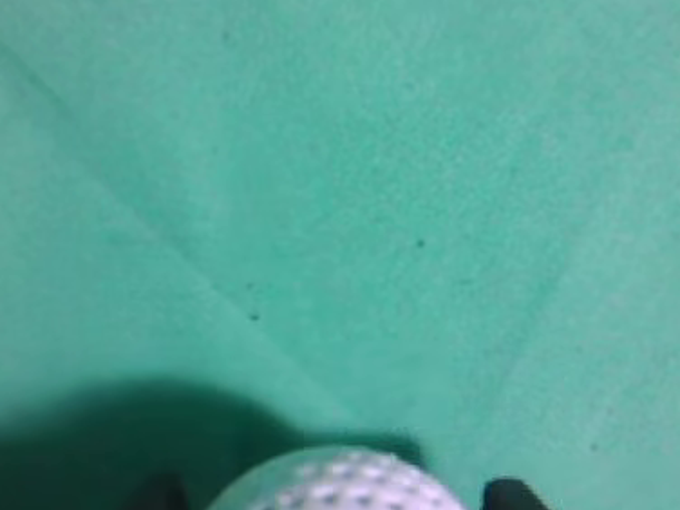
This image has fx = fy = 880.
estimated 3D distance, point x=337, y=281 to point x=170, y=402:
32 millimeters
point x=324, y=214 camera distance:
138 millimeters
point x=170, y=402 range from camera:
137 millimeters
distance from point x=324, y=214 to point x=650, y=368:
59 millimeters
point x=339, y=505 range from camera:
104 millimeters
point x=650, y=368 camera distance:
145 millimeters
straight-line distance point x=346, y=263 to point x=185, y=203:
26 millimeters
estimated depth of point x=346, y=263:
139 millimeters
